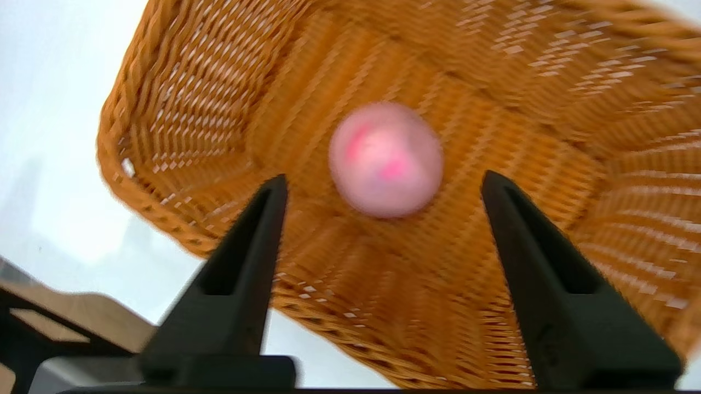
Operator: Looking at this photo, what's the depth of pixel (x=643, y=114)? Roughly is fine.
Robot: In this image, the depth of pixel (x=643, y=114) is roughly 188 mm.
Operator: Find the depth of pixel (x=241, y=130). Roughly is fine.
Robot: From where the picture was taken, pixel (x=241, y=130) is about 269 mm away.
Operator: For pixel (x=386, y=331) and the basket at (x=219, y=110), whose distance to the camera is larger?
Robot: Ranking pixel (x=386, y=331) and the basket at (x=219, y=110) by depth, the farther comes out as the basket at (x=219, y=110).
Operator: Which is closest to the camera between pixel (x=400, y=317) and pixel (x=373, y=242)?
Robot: Pixel (x=400, y=317) and pixel (x=373, y=242) differ in depth, and the closer of them is pixel (x=400, y=317).
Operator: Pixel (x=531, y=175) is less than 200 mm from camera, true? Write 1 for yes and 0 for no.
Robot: 0
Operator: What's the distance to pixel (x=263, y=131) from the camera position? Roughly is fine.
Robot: From where the picture was taken, pixel (x=263, y=131) is about 272 mm away.
